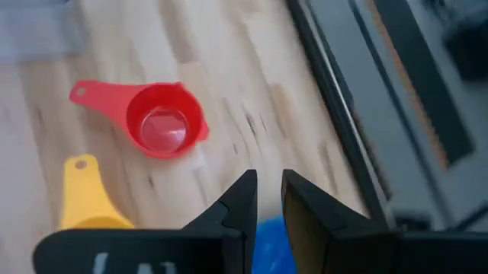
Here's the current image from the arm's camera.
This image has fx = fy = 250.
* **required lateral move for the blue cup seen at x=271, y=245:** Right.
* **range to the red cup seen at x=165, y=125 from gripper tips:** 25.1 centimetres.
* **up/down move to align with the blue cup seen at x=271, y=245 (tool frame):** Down by 17.2 centimetres.
* **approach-axis distance from the jaw tips to the blue cup seen at x=271, y=245:** 13.9 centimetres.
